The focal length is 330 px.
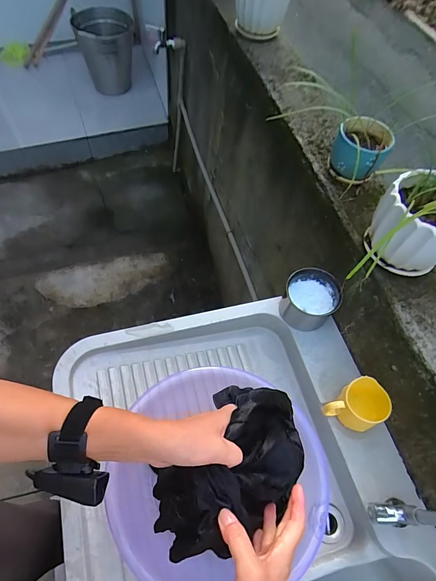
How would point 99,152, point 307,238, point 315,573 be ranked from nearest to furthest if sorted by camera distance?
1. point 315,573
2. point 307,238
3. point 99,152

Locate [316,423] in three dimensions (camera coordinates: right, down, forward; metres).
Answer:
(0.204, 0.278, 0.662)

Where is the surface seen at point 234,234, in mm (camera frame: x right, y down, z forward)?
(56, -198, 1235)

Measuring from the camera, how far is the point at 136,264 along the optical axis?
5.397 feet

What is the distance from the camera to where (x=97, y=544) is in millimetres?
467

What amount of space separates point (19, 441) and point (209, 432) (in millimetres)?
185

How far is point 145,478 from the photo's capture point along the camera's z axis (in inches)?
20.25

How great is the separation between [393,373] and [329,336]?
14.3 centimetres

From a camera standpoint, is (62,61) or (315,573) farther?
(62,61)

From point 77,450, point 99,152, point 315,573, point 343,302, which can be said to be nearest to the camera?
point 77,450

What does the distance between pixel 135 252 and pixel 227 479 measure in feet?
5.046

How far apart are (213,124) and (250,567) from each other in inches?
56.36

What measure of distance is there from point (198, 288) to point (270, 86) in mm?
884

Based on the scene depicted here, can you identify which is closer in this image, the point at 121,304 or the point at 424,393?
the point at 424,393

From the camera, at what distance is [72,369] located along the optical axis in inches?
23.51

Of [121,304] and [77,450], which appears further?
[121,304]

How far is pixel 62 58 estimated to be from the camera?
1.960 m

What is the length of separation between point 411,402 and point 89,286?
4.622 feet

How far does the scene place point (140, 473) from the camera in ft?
1.695

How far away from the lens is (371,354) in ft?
1.987

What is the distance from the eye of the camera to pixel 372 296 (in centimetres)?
58.3

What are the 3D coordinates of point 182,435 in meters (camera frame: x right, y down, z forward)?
(-0.036, 0.149, 0.319)

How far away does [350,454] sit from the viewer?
0.554m
